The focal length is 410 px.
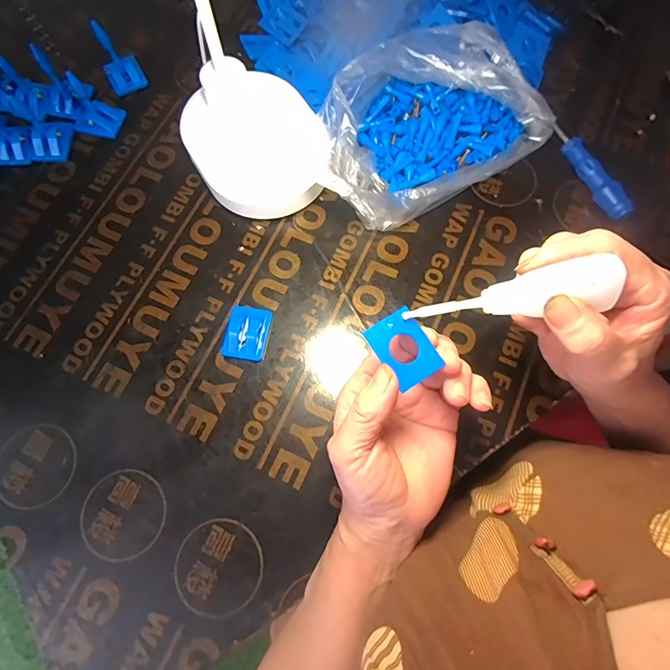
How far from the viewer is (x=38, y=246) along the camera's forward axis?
376 mm

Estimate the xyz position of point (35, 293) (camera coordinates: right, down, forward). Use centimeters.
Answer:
(-26.7, -3.7, 36.2)

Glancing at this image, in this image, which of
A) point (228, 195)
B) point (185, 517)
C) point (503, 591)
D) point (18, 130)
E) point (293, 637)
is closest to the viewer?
point (503, 591)

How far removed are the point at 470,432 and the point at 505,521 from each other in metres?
0.075

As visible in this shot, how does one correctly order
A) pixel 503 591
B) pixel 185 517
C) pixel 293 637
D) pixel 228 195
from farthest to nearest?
pixel 228 195 > pixel 185 517 > pixel 293 637 > pixel 503 591

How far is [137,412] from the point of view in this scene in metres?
0.326

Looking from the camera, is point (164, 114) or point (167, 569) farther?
point (164, 114)

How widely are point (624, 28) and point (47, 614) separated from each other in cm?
73.1

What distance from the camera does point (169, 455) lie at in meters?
0.316

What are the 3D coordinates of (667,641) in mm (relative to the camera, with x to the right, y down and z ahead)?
(131, 121, 161)

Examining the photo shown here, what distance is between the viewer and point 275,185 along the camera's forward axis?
369mm

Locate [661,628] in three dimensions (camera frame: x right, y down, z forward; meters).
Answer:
(0.132, 0.119, 0.165)

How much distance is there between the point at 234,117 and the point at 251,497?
34.0 centimetres

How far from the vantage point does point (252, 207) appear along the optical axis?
1.188ft

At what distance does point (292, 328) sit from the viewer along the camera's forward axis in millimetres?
346

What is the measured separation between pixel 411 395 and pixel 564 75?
0.394m

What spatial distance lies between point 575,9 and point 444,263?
1.084 ft

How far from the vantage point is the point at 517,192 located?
0.380 meters

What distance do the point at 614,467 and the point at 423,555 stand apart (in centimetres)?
13.2

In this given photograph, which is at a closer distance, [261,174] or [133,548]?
[133,548]

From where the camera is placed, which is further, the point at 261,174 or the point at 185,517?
the point at 261,174

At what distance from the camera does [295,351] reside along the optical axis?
0.340 m

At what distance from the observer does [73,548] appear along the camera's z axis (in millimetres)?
297
